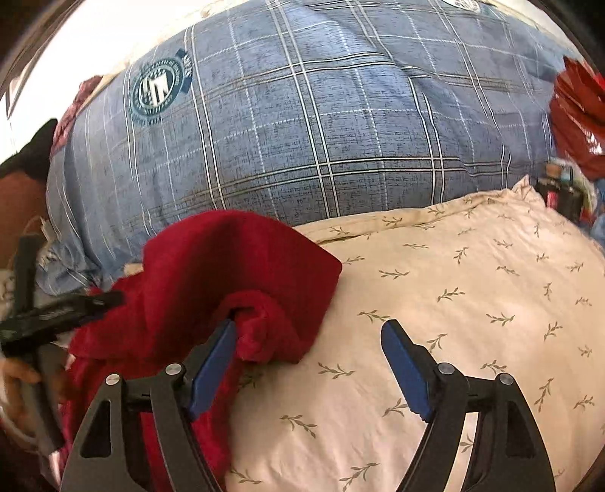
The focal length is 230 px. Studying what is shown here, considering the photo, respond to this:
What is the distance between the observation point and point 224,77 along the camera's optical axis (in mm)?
253

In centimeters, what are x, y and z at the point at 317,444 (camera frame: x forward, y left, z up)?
(10.8, -0.6, -11.3)

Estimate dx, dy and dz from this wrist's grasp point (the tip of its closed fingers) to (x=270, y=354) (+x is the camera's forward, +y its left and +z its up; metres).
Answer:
(0.013, 0.025, -0.027)

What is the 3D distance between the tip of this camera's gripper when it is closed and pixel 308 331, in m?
0.047

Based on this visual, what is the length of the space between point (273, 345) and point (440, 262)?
16.7 cm

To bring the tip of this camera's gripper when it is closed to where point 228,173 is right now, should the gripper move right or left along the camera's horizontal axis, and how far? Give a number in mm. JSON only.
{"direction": "left", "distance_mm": 114}

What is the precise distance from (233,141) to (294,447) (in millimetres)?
350

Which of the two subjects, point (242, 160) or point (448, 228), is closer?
point (448, 228)

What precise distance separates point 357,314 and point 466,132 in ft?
0.958

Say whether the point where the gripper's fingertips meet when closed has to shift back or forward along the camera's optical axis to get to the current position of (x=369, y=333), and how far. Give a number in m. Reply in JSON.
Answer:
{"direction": "forward", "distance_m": 0.036}

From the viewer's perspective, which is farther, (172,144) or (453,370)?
(172,144)

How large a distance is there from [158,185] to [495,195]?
1.763ft

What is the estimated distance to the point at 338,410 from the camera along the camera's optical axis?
0.125 meters

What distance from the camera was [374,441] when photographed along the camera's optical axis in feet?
0.331

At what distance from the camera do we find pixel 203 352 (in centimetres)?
8.1

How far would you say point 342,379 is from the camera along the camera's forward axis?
143mm

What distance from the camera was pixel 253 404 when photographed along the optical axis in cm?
14.3

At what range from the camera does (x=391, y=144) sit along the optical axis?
26.4 centimetres

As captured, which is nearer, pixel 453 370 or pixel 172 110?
pixel 453 370

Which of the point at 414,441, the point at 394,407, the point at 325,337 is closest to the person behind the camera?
the point at 414,441

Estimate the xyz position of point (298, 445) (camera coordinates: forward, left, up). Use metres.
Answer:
(0.109, 0.005, -0.116)

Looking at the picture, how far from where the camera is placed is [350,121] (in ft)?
0.864

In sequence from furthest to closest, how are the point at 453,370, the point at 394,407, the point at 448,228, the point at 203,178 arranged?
the point at 203,178, the point at 448,228, the point at 394,407, the point at 453,370

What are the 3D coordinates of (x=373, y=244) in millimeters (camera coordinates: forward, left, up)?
(248, -73, 16)

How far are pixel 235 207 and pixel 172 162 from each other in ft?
0.455

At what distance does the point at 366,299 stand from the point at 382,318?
24 mm

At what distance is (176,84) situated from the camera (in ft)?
0.840
